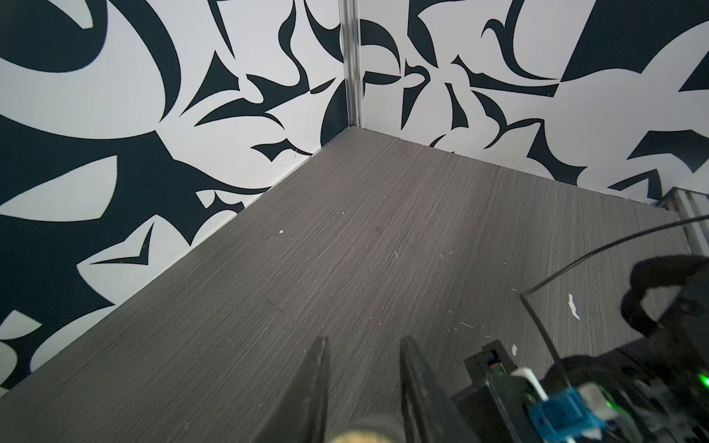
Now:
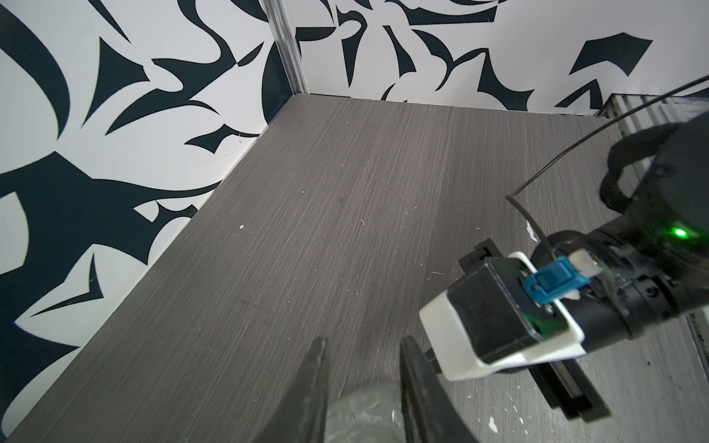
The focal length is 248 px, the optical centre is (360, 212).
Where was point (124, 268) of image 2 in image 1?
[172, 243]
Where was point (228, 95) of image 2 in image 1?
[296, 115]
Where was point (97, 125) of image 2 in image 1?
[191, 117]
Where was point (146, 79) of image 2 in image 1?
[238, 88]
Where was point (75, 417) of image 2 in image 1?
[95, 369]
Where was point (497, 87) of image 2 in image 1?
[548, 157]
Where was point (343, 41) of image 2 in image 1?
[405, 89]
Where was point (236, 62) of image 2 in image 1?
[309, 90]
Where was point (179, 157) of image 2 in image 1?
[243, 157]
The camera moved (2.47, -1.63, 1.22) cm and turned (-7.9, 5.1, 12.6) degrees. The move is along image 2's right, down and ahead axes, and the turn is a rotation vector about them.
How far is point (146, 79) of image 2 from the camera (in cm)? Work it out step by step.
Same point in image 1: (238, 88)
Lens distortion: small, but non-square pixels can throw off triangulation
Depth ≈ 36.8 cm
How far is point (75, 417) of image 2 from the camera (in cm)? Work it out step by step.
Same point in image 1: (95, 369)
Lens distortion: small, but non-square pixels can throw off triangulation
Depth ≈ 29.3 cm
